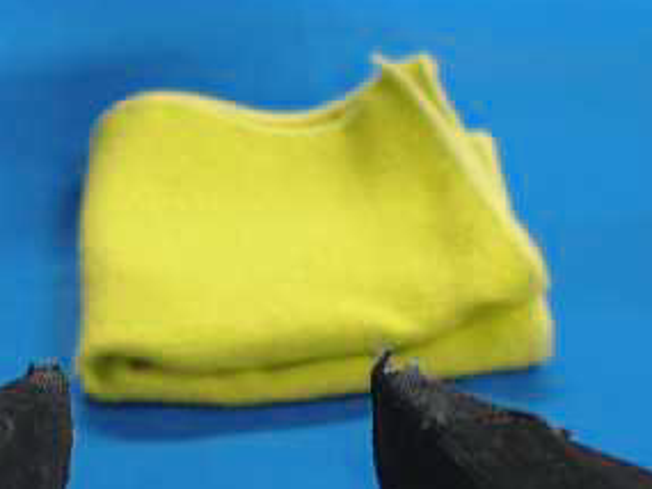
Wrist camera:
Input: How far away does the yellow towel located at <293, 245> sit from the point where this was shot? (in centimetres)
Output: 48.7 cm.
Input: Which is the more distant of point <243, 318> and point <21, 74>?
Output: Point <21, 74>.
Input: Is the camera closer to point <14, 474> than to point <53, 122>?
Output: Yes.
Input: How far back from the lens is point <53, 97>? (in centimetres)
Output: 60.8 cm.
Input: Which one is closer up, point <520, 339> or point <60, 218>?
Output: Point <520, 339>.
